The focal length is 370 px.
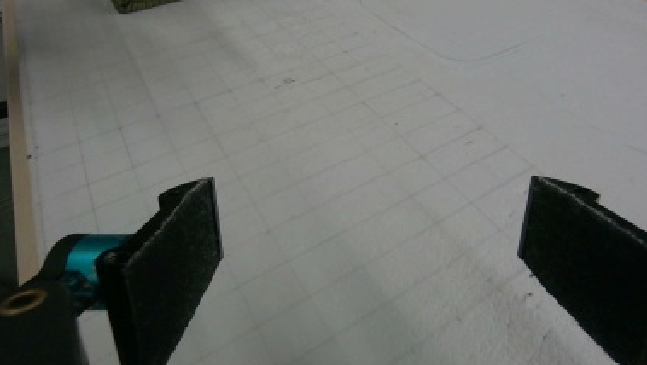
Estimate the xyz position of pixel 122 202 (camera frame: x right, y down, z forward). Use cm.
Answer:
(-10.4, 1.0, 19.3)

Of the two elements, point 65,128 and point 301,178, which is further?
point 65,128

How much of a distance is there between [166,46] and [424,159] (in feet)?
0.731

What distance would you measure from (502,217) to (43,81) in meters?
0.316

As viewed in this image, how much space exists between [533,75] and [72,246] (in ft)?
0.938

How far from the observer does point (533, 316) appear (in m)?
0.148

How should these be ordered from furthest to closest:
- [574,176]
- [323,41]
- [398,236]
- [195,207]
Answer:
[323,41] > [574,176] > [398,236] > [195,207]

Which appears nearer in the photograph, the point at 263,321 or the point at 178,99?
the point at 263,321

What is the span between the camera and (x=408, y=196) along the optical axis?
0.190m

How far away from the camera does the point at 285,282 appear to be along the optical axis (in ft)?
0.529

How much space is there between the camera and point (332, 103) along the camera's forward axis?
0.243 meters

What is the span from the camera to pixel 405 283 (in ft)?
0.523

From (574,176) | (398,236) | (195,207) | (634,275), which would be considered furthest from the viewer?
(574,176)

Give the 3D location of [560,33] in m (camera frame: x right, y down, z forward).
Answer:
(0.195, -0.122, 0.298)

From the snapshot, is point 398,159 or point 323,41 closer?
point 398,159

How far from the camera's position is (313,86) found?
0.838 feet

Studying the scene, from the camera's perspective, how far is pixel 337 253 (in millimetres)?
170

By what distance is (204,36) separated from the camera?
305 mm

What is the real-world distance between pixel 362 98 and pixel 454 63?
82 mm

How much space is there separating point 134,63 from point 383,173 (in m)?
0.210

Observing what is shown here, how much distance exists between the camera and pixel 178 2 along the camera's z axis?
35.0 centimetres

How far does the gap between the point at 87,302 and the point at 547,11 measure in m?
0.393

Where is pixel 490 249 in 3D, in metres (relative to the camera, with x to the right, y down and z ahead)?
(0.077, 0.031, 0.169)
